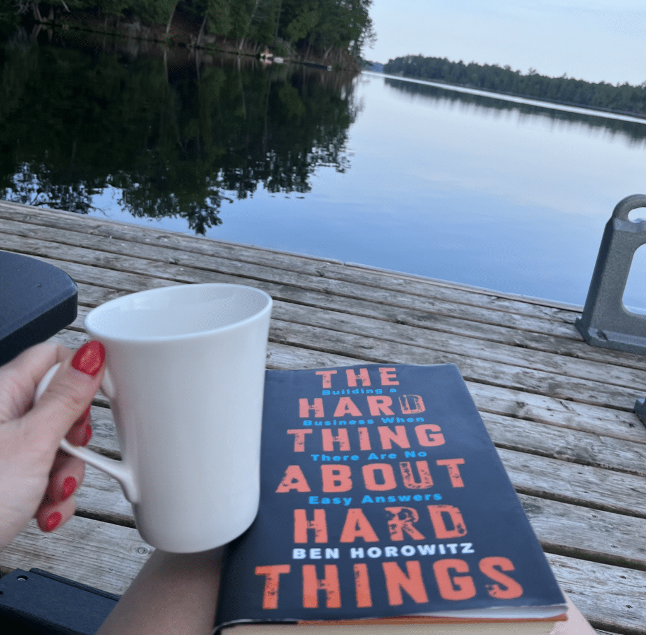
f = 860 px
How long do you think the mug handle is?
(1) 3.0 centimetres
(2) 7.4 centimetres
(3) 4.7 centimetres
(2) 7.4 centimetres
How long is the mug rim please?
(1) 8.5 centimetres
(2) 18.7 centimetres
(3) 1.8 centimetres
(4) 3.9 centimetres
(1) 8.5 centimetres
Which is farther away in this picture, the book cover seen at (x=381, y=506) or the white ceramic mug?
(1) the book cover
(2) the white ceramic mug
(1) the book cover
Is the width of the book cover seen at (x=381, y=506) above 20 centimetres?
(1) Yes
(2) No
(2) No
